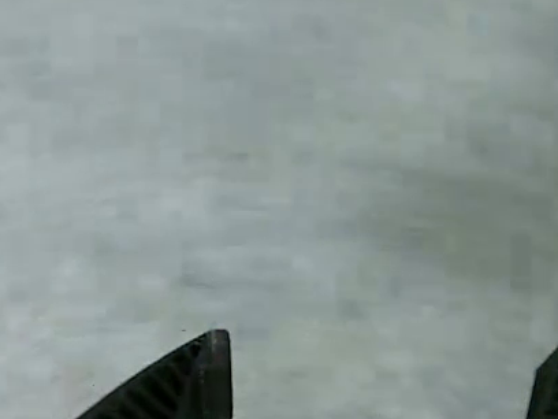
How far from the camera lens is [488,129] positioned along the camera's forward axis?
0.666 feet

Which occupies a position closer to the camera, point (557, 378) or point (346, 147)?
point (557, 378)

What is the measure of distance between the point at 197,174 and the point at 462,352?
0.109 m

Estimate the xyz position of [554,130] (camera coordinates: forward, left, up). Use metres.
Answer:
(0.204, -0.087, 0.025)

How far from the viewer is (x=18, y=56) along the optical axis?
19.5 cm

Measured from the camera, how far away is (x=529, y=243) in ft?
0.686

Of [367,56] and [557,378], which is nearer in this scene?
[557,378]

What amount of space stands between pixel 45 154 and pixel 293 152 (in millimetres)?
80

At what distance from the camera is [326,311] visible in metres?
0.210

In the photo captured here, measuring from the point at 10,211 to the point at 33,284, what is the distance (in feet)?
0.083

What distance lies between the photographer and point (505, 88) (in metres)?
0.201

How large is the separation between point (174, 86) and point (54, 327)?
0.091 m

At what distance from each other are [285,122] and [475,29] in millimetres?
64

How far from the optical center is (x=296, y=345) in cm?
21.2

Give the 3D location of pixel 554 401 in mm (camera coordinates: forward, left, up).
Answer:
(104, -46, -32)

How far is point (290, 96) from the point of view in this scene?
19.9 centimetres

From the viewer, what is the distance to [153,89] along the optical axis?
7.79 inches

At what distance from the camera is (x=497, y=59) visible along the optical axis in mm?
200

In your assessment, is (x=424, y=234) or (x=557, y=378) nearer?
(x=557, y=378)

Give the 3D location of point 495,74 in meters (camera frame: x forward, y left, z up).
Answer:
(0.200, -0.067, 0.042)
